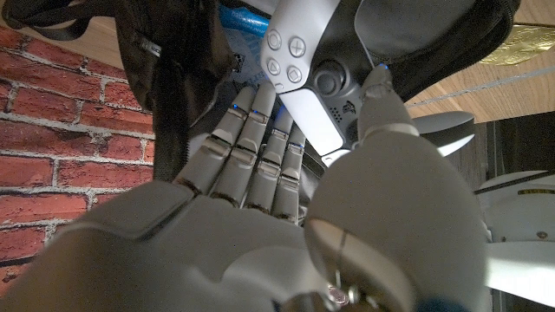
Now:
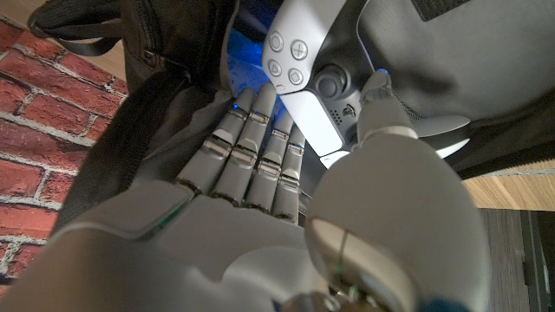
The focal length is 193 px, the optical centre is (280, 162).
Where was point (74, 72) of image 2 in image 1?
[45, 59]
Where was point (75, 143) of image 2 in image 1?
[72, 131]
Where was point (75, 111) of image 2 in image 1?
[60, 99]
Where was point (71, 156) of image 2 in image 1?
[73, 143]
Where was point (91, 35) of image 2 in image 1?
[64, 19]
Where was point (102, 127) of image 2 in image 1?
[92, 112]
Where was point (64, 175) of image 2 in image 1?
[72, 162]
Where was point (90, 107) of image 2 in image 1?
[73, 93]
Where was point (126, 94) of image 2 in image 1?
[104, 74]
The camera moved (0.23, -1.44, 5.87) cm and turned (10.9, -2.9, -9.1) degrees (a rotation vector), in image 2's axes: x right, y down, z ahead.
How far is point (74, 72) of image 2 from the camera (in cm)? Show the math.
Match in image 1: (45, 59)
Lens distortion: small, but non-square pixels can throw off triangulation
Depth: about 45.4 cm
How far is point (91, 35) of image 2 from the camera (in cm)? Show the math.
Match in image 1: (64, 19)
Lens distortion: small, but non-square pixels can throw off triangulation
Depth: about 27.8 cm
